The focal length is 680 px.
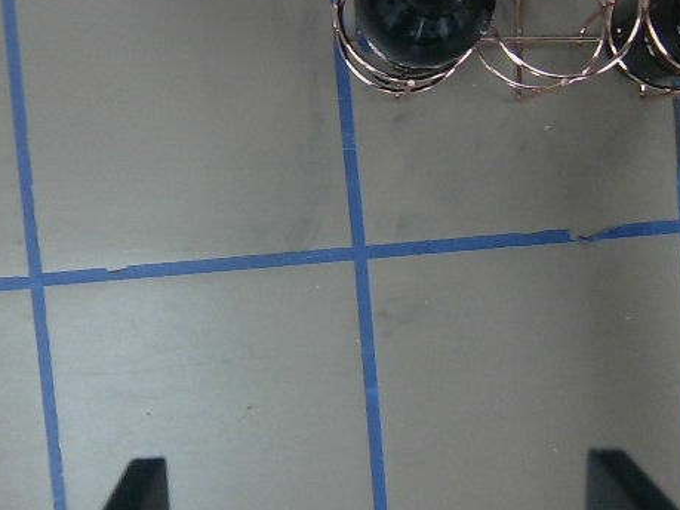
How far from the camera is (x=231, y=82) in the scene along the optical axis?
495mm

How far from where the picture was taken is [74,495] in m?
0.53

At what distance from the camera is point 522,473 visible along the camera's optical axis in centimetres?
52.2

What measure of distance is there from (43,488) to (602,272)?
17.75 inches

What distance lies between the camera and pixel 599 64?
1.606 feet

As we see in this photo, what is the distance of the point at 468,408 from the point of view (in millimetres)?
518

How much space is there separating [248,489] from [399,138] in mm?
287

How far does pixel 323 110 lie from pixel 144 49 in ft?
0.46

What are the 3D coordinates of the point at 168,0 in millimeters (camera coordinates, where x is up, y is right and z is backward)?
(186, -126, -489)

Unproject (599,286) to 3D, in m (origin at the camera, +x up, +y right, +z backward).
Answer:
(-0.023, 0.189, -0.506)

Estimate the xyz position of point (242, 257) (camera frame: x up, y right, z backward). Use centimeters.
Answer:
(-0.2, -7.3, -50.9)

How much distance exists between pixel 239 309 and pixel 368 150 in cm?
15.2

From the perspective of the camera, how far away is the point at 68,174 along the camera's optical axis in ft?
1.66

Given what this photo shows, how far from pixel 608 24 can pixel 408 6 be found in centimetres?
18.6

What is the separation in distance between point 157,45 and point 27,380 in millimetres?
271

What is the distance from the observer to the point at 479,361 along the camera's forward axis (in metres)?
0.51

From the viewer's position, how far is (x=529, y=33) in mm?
487

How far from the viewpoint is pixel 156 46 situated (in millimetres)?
493
